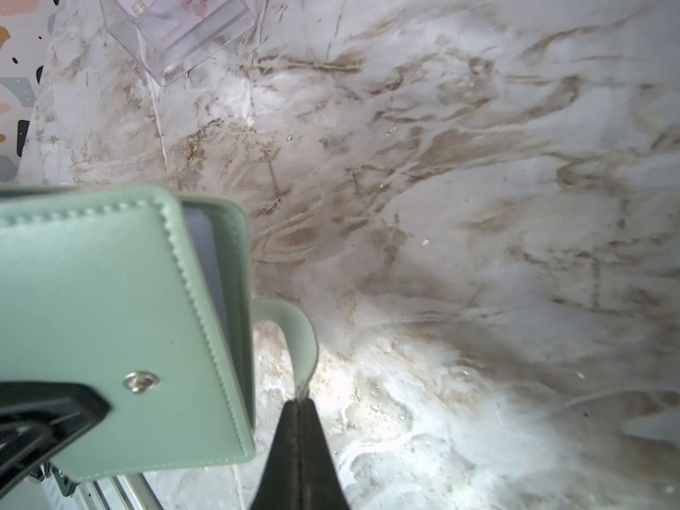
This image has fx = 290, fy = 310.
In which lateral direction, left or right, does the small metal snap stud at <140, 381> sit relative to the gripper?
Left.

